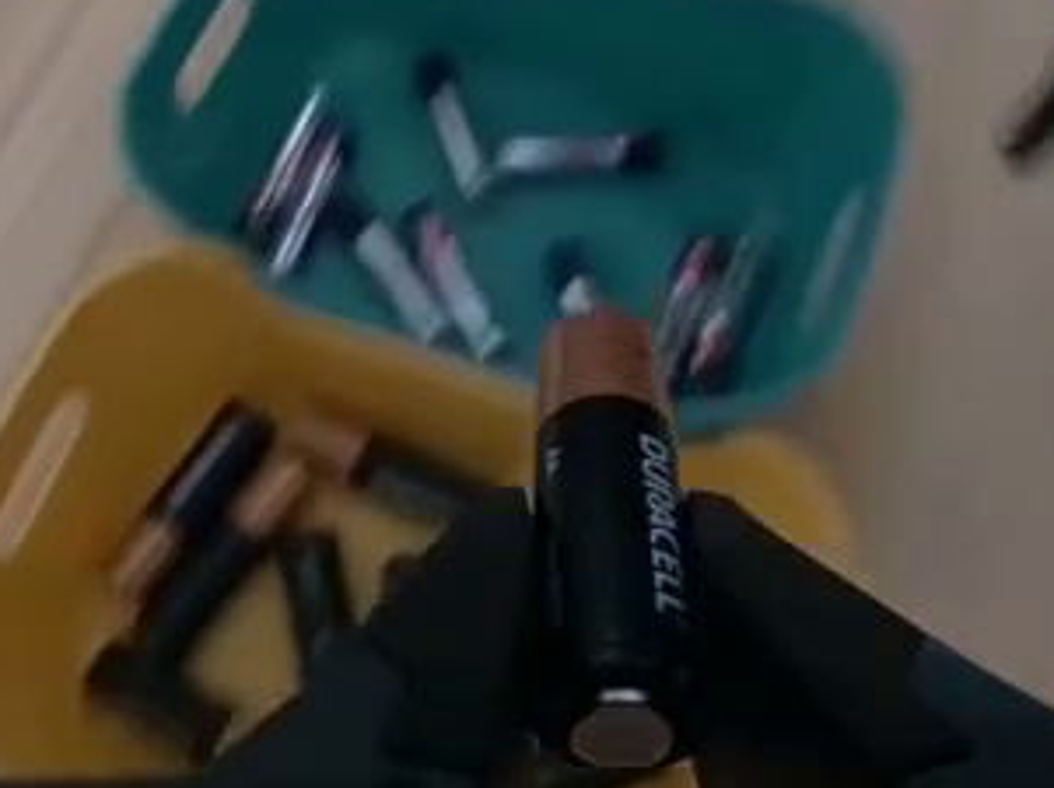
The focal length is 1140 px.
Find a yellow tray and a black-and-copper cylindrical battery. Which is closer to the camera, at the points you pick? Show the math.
Yellow tray: pixel (176, 344), depth ≈ 23.7 cm
Black-and-copper cylindrical battery: pixel (611, 502), depth ≈ 9.6 cm
Compare the depths: 9.6 < 23.7
Closer to the camera: black-and-copper cylindrical battery
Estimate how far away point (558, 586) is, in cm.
9.0
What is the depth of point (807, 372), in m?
0.222
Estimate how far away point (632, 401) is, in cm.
10.9
